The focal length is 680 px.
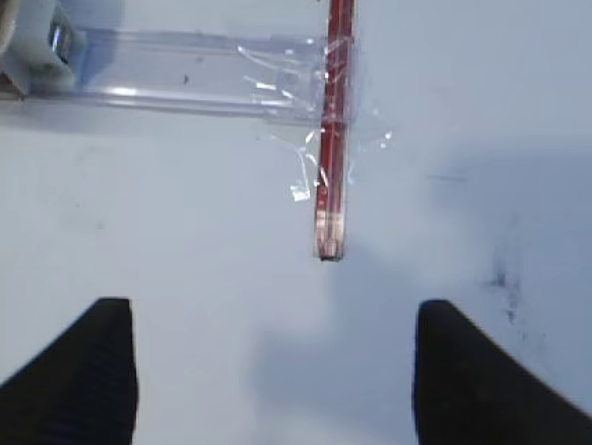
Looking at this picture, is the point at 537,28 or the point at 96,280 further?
the point at 537,28

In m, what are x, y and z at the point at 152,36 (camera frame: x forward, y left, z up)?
(0.291, 0.063, 0.081)

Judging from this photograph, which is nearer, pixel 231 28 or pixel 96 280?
pixel 96 280

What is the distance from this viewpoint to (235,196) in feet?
0.911

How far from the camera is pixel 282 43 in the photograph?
291 mm

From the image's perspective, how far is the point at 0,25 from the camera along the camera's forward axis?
23.6 cm

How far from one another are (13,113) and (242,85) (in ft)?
0.322

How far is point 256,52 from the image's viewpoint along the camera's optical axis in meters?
0.290

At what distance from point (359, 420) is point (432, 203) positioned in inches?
3.49

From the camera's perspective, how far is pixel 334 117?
0.285 meters

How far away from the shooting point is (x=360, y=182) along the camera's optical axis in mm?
279

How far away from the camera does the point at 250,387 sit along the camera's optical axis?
0.862 ft

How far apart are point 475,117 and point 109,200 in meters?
0.157

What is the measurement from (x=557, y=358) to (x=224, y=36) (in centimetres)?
18.7

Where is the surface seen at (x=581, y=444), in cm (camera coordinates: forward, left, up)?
(7.8, -3.1, -2.4)

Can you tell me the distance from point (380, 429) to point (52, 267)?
0.462 ft

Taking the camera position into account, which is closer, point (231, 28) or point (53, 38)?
point (53, 38)

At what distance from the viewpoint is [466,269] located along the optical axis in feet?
0.896

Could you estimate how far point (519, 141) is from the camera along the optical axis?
284 mm

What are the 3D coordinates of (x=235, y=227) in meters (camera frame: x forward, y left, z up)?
(0.275, 0.025, -0.002)
